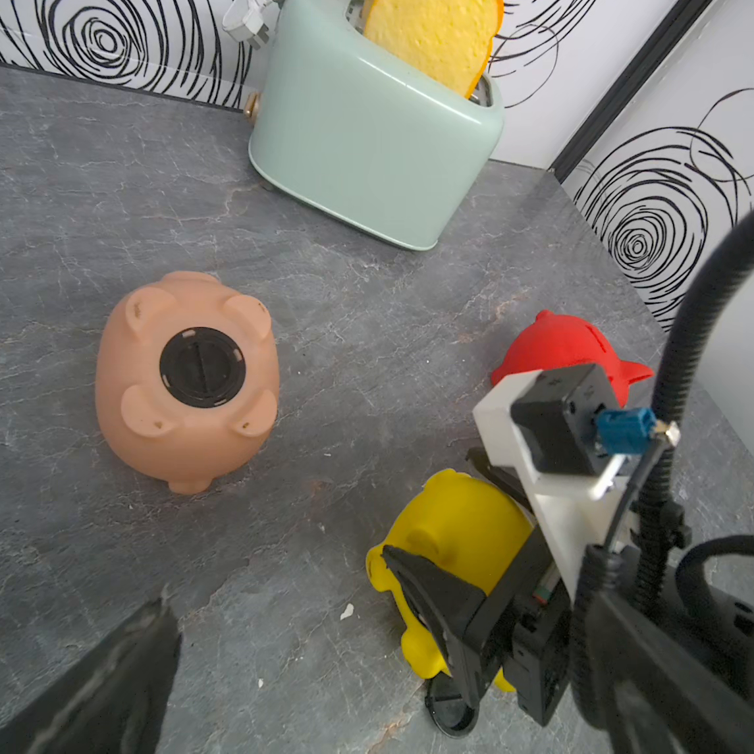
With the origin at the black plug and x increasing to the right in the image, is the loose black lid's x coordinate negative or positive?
Positive.
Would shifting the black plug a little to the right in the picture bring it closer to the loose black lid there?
Yes.
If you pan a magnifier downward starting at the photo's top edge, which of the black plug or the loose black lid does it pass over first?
The black plug.
